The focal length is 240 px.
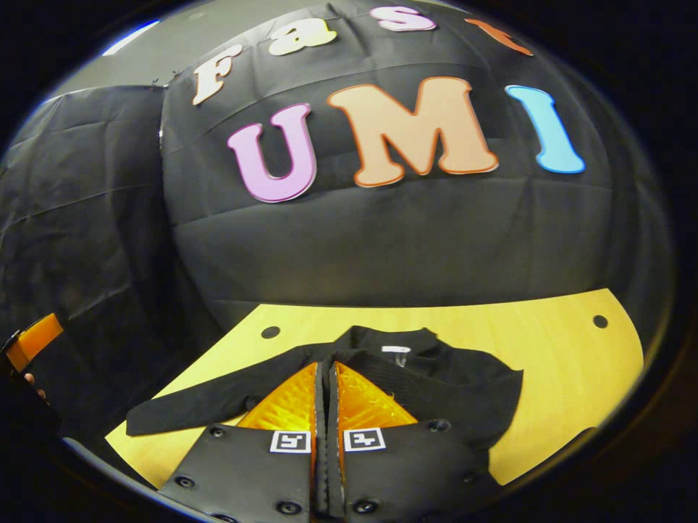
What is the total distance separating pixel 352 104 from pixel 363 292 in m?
0.59

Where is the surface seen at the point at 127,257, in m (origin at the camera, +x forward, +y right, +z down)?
(0.598, -0.805, -0.047)

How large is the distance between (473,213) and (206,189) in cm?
82.9

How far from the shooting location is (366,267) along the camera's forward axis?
65.5cm

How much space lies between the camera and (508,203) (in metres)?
0.48

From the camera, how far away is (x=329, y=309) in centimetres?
66.2

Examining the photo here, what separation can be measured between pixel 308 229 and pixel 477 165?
0.49 m

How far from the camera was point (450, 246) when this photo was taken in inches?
22.28

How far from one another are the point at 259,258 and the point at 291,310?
228mm

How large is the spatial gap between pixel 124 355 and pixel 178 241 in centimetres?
60.2

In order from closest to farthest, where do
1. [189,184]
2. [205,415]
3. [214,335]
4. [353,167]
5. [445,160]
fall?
[205,415]
[445,160]
[353,167]
[189,184]
[214,335]

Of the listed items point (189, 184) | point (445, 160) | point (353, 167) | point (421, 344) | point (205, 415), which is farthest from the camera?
point (189, 184)

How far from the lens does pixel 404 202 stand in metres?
0.56

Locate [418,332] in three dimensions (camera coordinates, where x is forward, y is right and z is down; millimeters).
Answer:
(464, 148, 162)

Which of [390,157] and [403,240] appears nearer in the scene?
[390,157]

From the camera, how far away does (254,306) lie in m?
0.84

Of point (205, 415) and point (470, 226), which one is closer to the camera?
point (205, 415)

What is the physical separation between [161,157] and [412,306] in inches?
47.19

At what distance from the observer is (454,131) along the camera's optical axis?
0.45 meters

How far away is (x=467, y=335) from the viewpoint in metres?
0.44

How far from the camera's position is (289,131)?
1.835 feet

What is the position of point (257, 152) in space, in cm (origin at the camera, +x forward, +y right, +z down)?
(60.6, -25.4, -37.7)

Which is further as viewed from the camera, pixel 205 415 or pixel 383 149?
pixel 383 149
